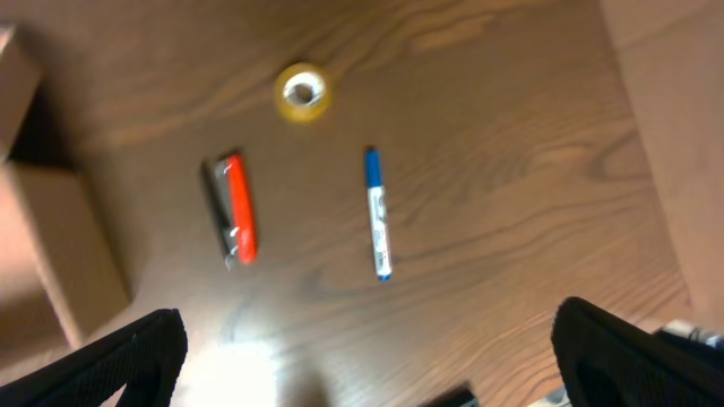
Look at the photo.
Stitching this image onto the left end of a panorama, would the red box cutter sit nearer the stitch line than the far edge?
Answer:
no
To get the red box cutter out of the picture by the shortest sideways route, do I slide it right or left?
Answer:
left
